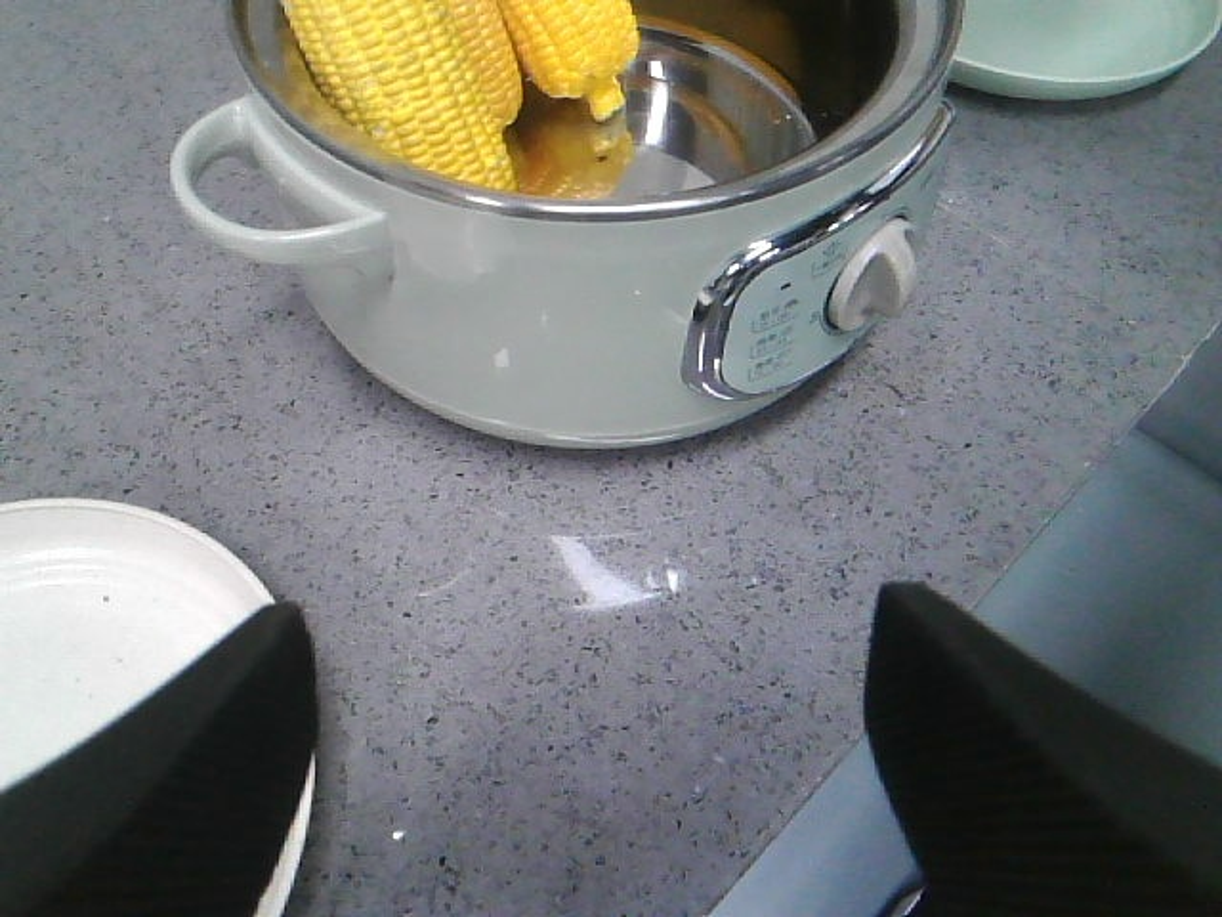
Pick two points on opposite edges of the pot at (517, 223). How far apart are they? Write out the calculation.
Physical size ≈ 22.4 cm
Opposite edges: (193, 223), (925, 223)
Apparent size = 925 - 193 = 732 px
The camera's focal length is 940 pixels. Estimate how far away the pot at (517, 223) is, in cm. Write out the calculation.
Depth = focal length × physical size / apparent size = 940 × 22.4 / 732 = 28.8 cm
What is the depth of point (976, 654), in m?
0.097
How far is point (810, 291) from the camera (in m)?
0.287
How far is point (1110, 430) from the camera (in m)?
0.375
